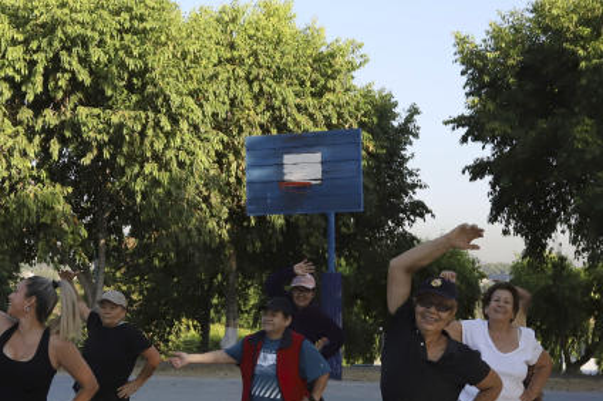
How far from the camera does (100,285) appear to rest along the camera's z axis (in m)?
29.4

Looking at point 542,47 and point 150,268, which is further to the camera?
point 150,268

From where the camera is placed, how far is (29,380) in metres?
5.11

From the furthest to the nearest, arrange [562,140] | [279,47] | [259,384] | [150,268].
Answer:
[150,268] → [279,47] → [562,140] → [259,384]

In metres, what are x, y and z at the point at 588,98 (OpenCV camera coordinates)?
(7.18, -2.51, 25.00)

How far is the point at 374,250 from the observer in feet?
119

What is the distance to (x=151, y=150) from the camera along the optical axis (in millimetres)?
25364

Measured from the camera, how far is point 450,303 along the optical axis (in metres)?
4.57

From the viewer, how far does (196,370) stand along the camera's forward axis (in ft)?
86.0

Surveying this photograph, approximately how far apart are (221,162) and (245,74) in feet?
9.78

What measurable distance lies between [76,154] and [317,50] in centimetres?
1128

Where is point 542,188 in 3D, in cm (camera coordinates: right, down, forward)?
(691, -32, 2832)

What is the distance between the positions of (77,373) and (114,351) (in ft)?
8.84

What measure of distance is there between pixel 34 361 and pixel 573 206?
24656mm

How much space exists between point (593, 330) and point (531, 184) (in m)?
13.8

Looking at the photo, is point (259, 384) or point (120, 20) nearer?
point (259, 384)

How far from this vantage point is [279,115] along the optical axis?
3283cm

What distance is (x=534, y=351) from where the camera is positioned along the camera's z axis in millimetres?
6550

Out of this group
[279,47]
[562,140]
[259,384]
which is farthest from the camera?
[279,47]

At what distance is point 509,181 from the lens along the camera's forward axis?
27316 mm

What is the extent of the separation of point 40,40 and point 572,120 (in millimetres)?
13627

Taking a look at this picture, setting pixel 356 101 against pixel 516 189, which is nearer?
pixel 516 189

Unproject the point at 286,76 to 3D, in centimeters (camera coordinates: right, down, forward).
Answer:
(-52, -414, 3322)
